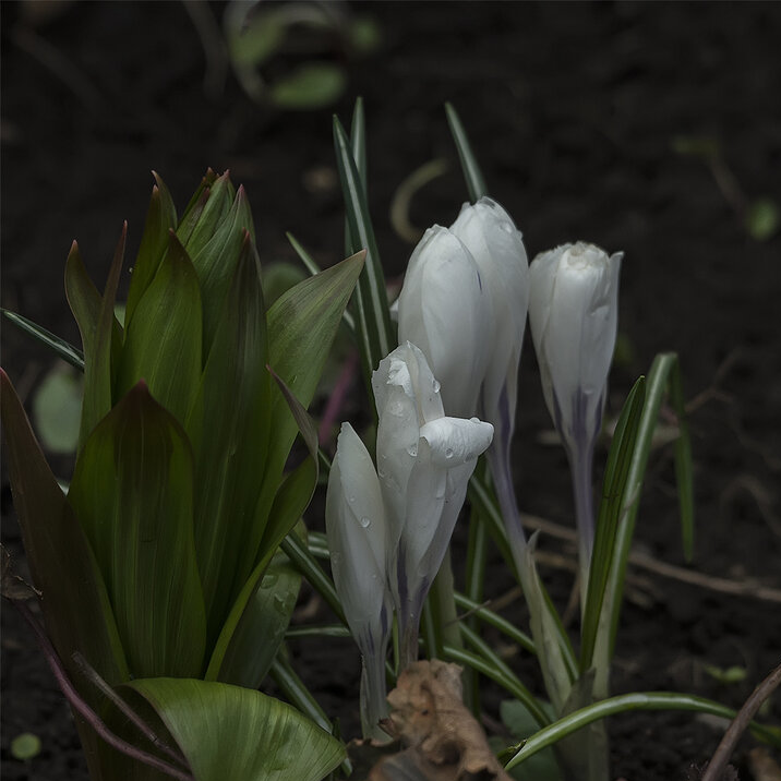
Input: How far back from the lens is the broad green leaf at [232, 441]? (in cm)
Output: around 42cm
